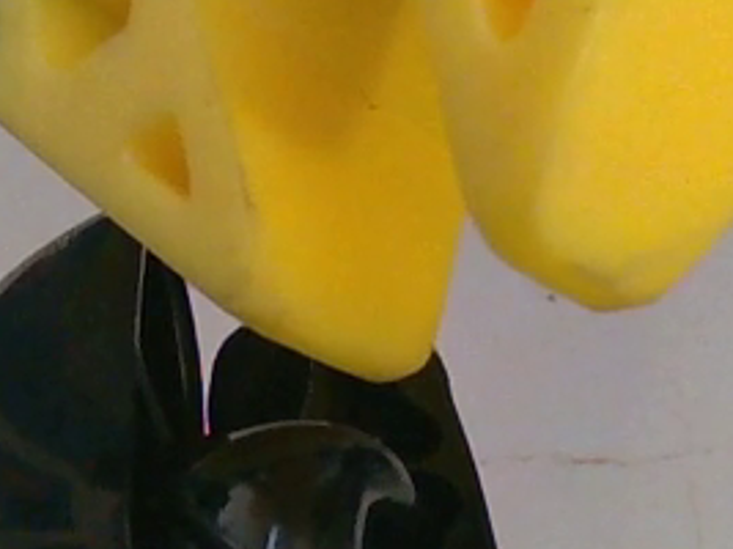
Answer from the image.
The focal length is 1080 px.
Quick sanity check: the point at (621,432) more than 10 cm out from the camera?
yes
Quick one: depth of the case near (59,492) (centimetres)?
around 6.5 cm
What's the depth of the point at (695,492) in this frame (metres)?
around 0.278 m
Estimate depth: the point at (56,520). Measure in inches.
around 2.5 in
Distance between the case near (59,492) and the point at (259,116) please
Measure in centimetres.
around 2.6 cm
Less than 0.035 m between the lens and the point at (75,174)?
no
